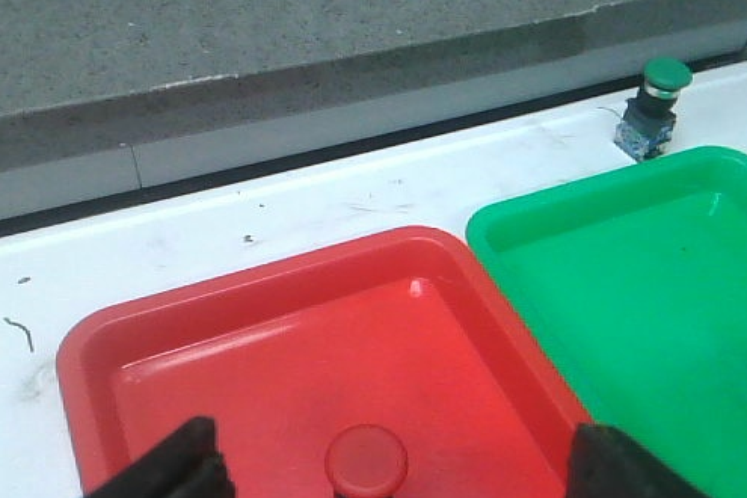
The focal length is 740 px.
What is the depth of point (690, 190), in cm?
59.5
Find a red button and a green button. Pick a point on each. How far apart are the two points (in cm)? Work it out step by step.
Red button: pixel (365, 464), depth ≈ 33.7 cm
Green button: pixel (667, 73), depth ≈ 58.2 cm
Gap in the image plane ≈ 33.6 cm
Depth gap = 58.2 - 33.7 = 24.5 cm
Total distance = √(gap in the image plane² + depth gap²) = √(33.6² + 24.5²) = 41.6 cm
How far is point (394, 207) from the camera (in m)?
0.57
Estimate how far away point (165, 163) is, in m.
0.54
